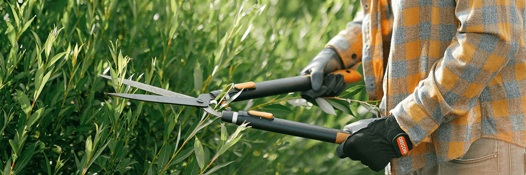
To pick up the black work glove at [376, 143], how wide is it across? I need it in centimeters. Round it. 12
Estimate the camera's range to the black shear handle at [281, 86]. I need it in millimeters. 1579
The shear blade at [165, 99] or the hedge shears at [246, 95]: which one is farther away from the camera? hedge shears
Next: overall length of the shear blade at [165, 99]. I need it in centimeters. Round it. 23
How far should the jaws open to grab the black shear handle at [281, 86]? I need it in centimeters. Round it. 4
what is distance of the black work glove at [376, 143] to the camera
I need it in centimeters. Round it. 138
